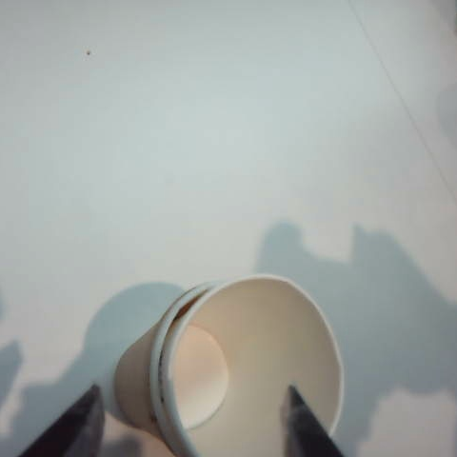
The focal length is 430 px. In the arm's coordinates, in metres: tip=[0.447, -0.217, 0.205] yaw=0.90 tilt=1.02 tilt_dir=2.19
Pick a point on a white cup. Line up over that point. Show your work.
White cup: pixel (204, 381)
Spot straight below the gripper: (85, 421)
Offset right in the picture ≈ 0.066 m
Offset up in the picture ≈ 0.024 m
Picture right, in the arm's axes = (cos(yaw), sin(yaw)) = (cos(0.90), sin(0.90)) = (0.622, 0.783)
Picture up, in the arm's axes = (-sin(yaw), cos(yaw)) = (-0.783, 0.622)
Move = offset right * picture right + offset up * picture up = 0.066 * (0.622, 0.783) + 0.024 * (-0.783, 0.622) = (0.022, 0.067) m
New position = tip + move = (0.447, -0.217) + (0.022, 0.067) = (0.469, -0.150) m
Length of the move = sqrt(0.022^2 + 0.067^2) = 0.071 m
Already lined up (within 0.02 m)? 0.071 >= 0.02, so no
